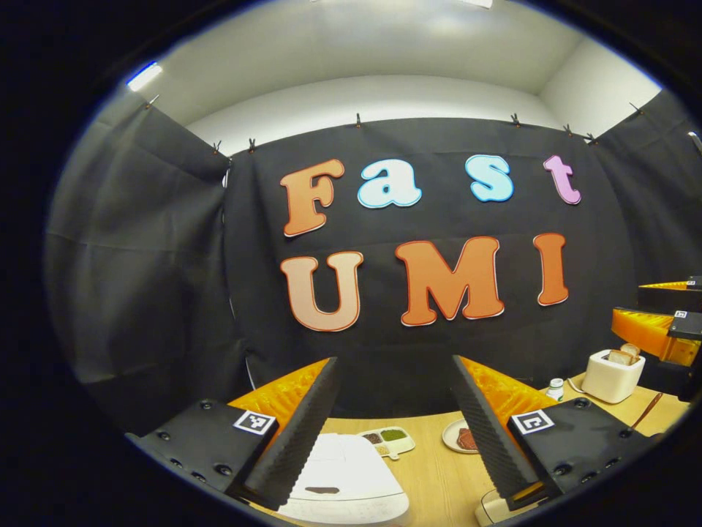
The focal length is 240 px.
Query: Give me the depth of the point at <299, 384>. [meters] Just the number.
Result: 0.111
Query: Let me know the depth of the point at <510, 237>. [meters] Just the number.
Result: 0.654
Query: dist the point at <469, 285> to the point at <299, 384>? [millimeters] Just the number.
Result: 695
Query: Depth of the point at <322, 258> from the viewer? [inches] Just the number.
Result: 33.3
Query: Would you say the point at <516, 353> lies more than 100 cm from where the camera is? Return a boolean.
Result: False
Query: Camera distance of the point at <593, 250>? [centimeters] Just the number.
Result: 52.9
